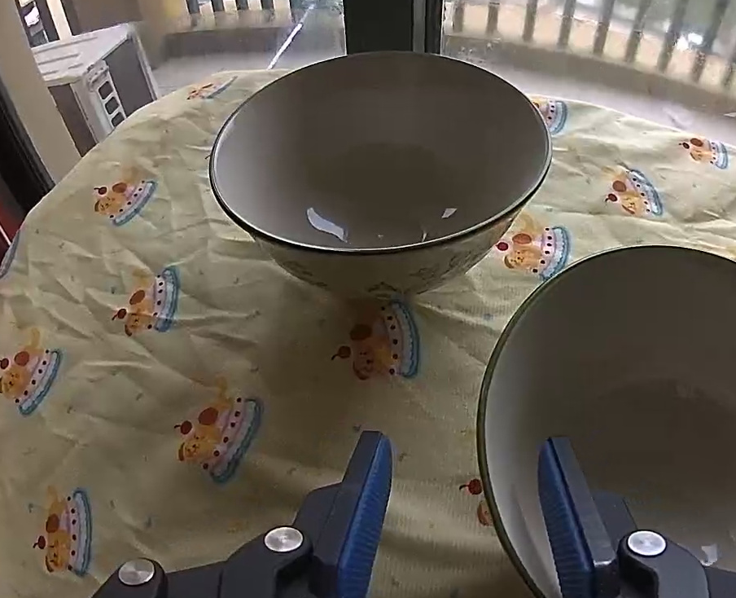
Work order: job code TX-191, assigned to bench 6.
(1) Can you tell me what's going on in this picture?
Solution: Two bowls sit on a cloth printed with little cartoon animals, near a window, with a gripper's two fingers reaching in from the bottom edge.
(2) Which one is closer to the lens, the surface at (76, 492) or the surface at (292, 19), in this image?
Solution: surface at (76, 492)
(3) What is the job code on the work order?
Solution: The job code is TX-191.
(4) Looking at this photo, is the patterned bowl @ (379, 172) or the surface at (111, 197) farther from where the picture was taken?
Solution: surface at (111, 197)
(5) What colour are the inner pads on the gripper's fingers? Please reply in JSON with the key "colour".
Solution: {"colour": "blue"}
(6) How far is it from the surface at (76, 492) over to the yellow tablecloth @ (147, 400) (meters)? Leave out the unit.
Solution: 0.054
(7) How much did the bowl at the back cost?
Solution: Can't tell from the photo.
